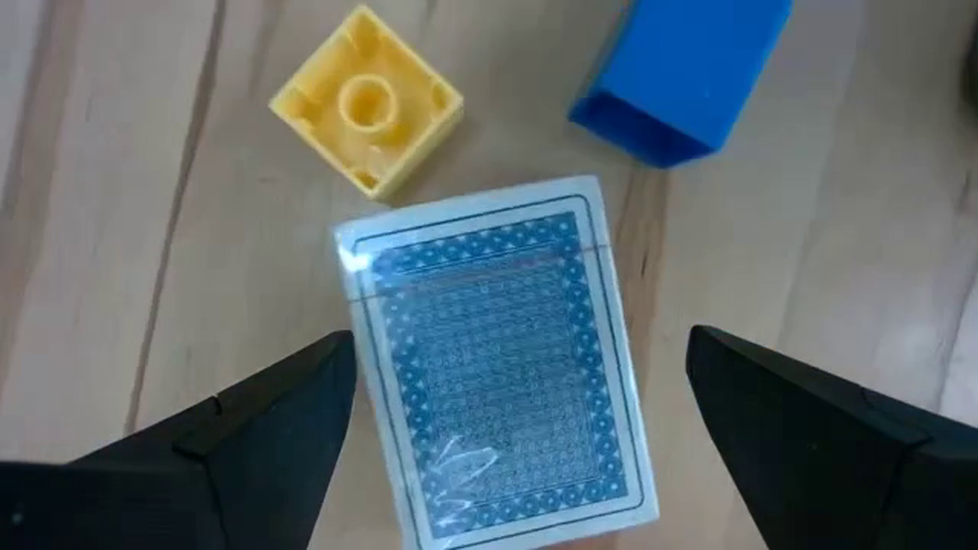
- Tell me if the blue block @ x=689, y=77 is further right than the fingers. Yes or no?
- Yes
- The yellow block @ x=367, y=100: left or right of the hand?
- I'd say left.
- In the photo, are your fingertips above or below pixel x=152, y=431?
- The fingertips appear above pixel x=152, y=431 in the photo.
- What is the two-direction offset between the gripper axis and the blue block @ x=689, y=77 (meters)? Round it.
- Shift 0.03 m to the right and 0.06 m up.
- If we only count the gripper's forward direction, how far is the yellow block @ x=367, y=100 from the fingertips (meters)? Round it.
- About 0.03 m.
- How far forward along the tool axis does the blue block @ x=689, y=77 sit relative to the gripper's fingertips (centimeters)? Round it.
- Approx. 2 cm.
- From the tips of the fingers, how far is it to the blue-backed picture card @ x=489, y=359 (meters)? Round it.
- About 0.01 m straight-line.
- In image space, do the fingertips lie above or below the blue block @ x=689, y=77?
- The fingertips appear below the blue block @ x=689, y=77 in the frame.
